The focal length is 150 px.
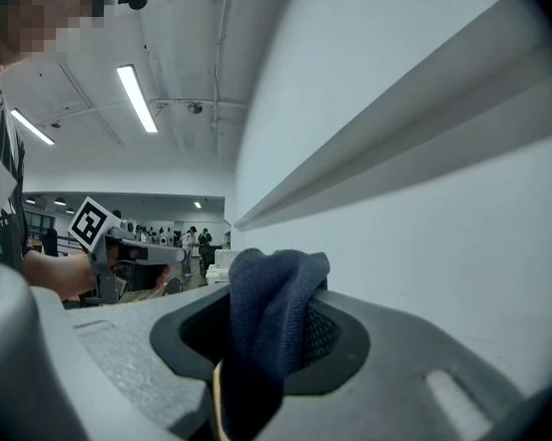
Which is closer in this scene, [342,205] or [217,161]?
[342,205]

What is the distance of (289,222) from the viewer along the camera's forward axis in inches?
39.02

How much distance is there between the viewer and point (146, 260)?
17.7cm

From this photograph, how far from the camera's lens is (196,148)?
295.5cm

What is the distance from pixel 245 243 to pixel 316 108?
245.5 cm

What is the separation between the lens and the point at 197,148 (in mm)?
2974

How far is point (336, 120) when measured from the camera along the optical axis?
338 millimetres

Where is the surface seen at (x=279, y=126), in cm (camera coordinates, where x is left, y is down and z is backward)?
(-2.7, -49.3, -70.6)

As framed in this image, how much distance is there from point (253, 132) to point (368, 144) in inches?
51.15

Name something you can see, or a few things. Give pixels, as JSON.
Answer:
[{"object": "cloth", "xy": [265, 308]}]

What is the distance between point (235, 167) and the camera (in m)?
3.043

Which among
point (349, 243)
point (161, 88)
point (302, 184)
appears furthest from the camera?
point (161, 88)

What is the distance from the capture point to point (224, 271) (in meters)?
1.720

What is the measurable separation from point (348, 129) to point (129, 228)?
0.527 m

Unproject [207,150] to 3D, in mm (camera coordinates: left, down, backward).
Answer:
(1590, -1633, -3073)

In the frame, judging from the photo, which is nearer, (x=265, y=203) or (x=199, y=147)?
(x=265, y=203)

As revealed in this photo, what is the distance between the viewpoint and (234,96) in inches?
64.71

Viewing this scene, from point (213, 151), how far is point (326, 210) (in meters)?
3.369
